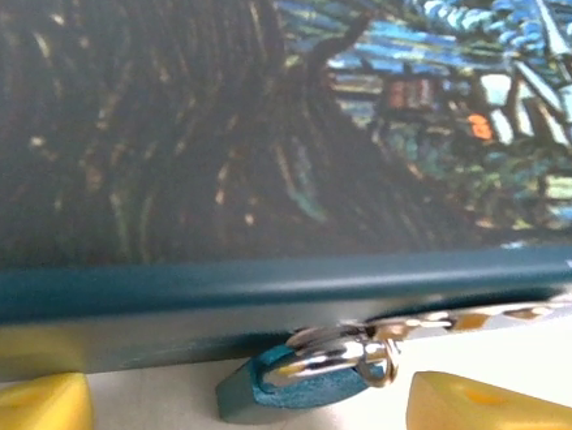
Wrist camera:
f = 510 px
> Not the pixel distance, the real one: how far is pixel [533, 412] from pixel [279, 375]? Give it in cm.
3.7 cm
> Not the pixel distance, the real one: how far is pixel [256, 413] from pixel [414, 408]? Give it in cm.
2.8 cm
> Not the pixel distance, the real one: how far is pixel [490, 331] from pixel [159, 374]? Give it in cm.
8.4 cm
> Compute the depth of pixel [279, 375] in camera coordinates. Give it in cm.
7.9 cm
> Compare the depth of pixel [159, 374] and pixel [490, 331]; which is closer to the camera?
pixel [159, 374]
